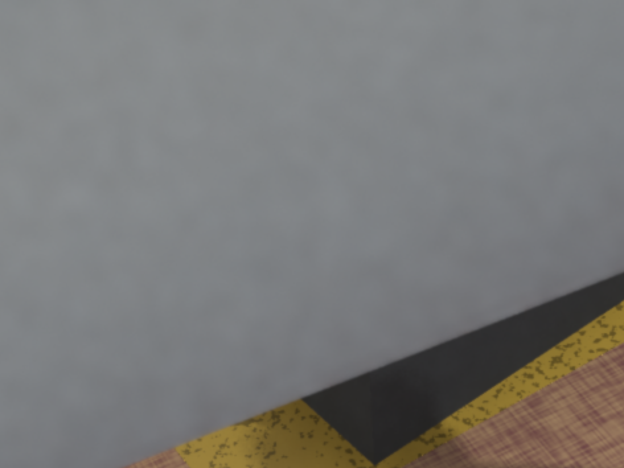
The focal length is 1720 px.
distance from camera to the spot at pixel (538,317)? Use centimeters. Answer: 93.2 cm.
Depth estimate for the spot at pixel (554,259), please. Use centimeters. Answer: 23.1 cm or so.
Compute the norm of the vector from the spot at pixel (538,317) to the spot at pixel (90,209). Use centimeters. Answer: Somewhere around 71.2 cm.
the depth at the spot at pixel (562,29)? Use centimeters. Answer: That's 20.5 cm.
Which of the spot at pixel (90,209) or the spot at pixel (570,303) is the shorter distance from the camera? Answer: Looks like the spot at pixel (90,209).
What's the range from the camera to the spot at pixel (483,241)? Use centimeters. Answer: It's 22.6 cm away.
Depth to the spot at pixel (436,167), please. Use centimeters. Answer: It's 21.9 cm away.
